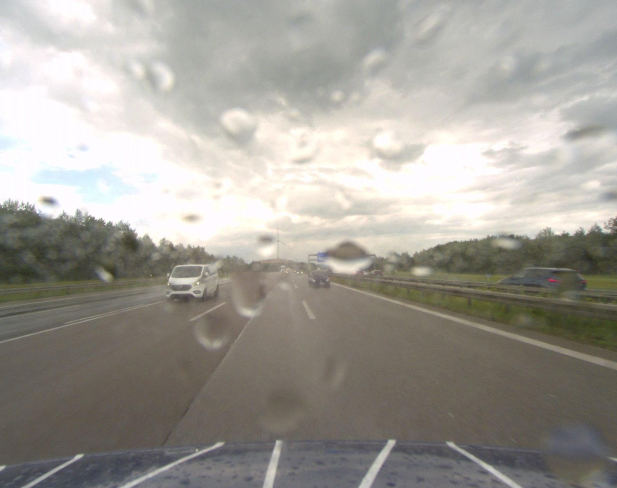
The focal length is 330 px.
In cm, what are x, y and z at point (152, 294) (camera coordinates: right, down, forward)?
(-1165, 377, 2348)

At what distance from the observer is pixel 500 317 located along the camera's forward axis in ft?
32.1

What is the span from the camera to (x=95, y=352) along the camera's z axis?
6603 mm

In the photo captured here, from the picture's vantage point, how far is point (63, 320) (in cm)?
1129

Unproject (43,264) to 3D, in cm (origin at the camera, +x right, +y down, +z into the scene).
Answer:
(-2934, 230, 3426)

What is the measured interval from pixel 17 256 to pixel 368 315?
36774 millimetres

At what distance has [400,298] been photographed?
16868mm

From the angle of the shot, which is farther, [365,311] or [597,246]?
[597,246]

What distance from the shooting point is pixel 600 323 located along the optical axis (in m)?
6.85

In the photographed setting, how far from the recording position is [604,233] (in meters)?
64.2

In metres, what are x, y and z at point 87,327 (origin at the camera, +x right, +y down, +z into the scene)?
(-7.12, 2.66, 9.90)

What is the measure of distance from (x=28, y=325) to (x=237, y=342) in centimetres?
819

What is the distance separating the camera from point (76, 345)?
23.7 ft

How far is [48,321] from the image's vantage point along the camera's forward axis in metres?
11.0

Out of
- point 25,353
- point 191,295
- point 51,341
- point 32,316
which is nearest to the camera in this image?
point 25,353

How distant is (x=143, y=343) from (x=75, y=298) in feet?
60.0

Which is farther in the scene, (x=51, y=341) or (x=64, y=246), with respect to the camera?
(x=64, y=246)

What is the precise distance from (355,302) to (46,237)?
38982 millimetres

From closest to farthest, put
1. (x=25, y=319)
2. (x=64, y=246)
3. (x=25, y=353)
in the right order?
(x=25, y=353), (x=25, y=319), (x=64, y=246)

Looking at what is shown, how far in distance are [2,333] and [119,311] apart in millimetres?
4891

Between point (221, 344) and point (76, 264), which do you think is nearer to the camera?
point (221, 344)

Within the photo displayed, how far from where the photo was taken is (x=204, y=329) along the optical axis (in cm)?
913

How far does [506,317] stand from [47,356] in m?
11.6
